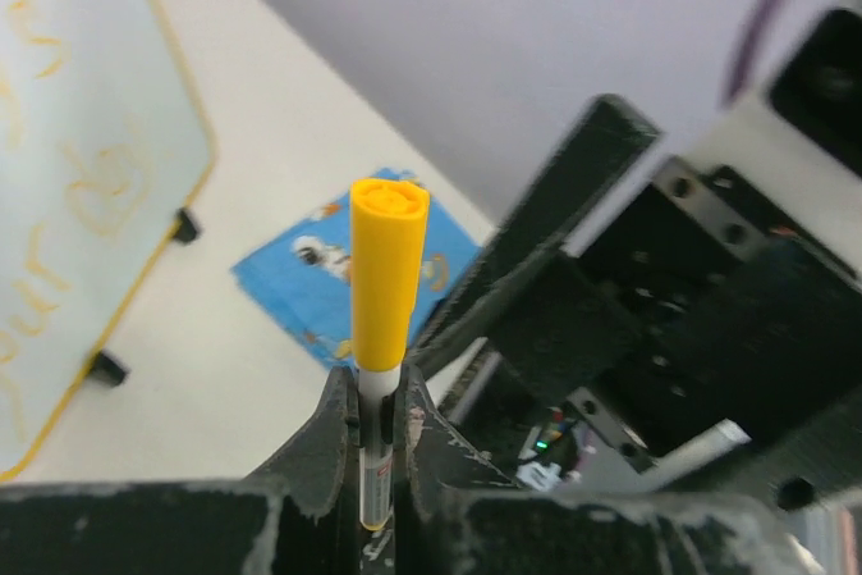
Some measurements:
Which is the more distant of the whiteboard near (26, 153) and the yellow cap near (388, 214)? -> The whiteboard is the farther one.
